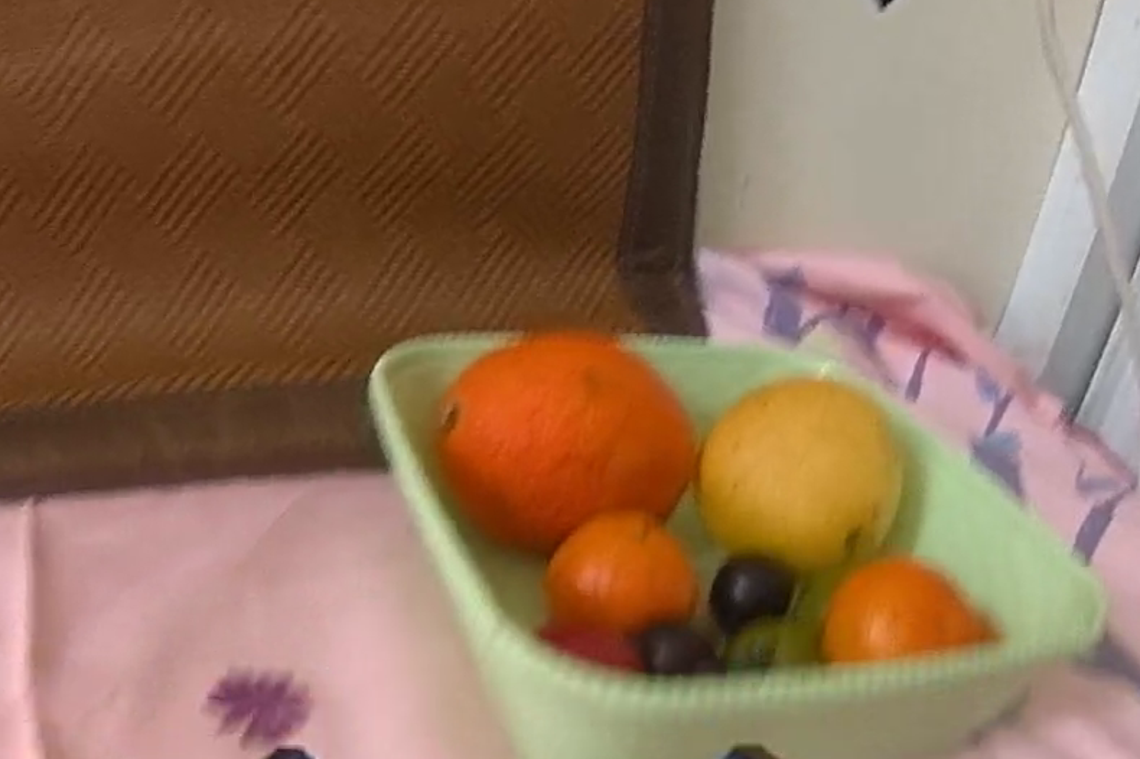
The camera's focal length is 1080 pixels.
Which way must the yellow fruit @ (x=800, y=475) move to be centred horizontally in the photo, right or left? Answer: Left.
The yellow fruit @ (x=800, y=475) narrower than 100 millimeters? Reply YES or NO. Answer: YES.
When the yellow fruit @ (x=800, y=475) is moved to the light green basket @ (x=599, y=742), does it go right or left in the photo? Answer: Left.
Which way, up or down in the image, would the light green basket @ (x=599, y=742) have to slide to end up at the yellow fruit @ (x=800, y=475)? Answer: Up.
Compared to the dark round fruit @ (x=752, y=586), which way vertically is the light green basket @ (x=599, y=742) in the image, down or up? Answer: Down.
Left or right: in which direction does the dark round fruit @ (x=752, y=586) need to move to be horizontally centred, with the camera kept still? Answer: Left.
